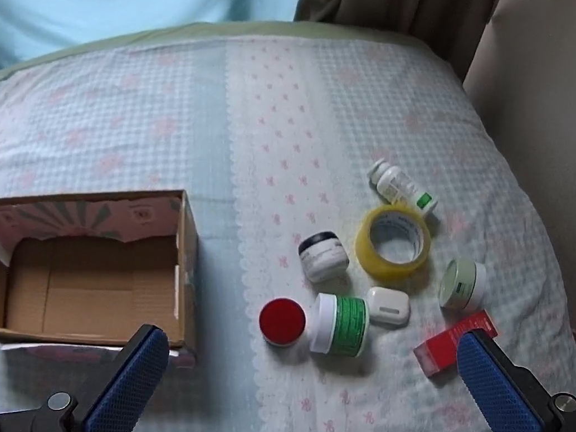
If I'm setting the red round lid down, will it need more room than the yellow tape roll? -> no
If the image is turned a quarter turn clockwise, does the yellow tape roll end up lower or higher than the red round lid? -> lower
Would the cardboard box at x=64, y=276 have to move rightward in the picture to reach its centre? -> yes
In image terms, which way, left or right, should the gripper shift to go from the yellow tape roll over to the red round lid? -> left
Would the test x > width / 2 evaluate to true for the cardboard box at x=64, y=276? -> no
